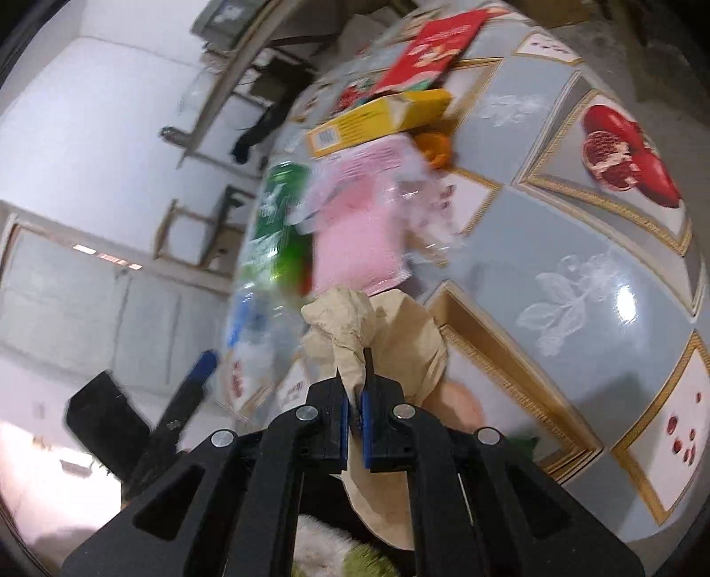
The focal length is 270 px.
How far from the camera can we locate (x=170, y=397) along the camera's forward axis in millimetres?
1412

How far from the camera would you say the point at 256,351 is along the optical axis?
239mm

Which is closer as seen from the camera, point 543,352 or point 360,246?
point 543,352

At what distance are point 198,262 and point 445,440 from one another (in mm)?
1607

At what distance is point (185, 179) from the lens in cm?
136.2

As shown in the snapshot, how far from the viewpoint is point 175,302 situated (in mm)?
1575

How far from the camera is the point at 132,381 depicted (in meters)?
1.247

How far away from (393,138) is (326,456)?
191 mm

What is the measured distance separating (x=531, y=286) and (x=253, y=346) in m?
0.225

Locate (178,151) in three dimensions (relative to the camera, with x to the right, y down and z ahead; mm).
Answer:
(-1094, -900, 1301)

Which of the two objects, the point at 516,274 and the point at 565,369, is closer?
the point at 565,369

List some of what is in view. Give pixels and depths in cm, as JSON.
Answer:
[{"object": "bottle", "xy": [275, 222], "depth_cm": 25.3}, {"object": "yellow box", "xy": [382, 118], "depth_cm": 17.0}, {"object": "pink cloth", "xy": [355, 227], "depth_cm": 19.1}, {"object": "brown paper", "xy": [355, 329], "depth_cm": 11.7}]

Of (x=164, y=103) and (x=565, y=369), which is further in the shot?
(x=164, y=103)

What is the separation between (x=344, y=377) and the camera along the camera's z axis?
0.099 meters

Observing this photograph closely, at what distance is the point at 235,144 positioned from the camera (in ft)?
3.672

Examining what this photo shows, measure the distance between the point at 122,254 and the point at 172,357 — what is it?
74.4cm

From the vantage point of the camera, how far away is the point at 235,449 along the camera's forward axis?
0.199ft

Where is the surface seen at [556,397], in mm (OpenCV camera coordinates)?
(95, 48, 93)
